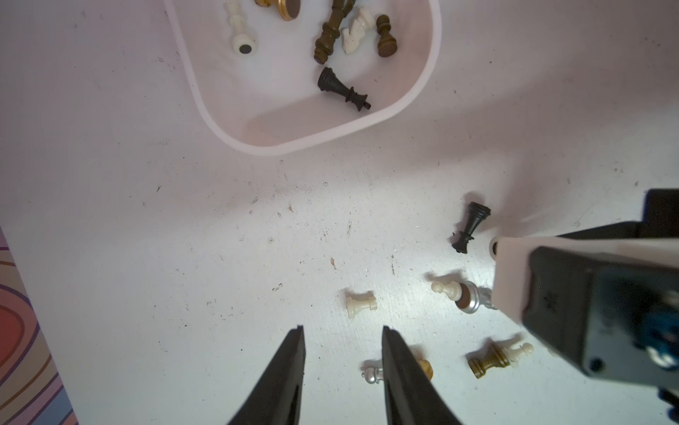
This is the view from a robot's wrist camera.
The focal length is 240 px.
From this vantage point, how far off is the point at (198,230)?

23.3 cm.

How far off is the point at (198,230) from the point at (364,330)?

18.6 cm.

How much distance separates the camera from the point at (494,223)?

21.1 cm.

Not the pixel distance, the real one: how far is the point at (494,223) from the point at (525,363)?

12.7 cm.

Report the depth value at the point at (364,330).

22.8 cm.

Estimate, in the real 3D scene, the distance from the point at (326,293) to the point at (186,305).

14.4 cm.

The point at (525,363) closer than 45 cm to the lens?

Yes.

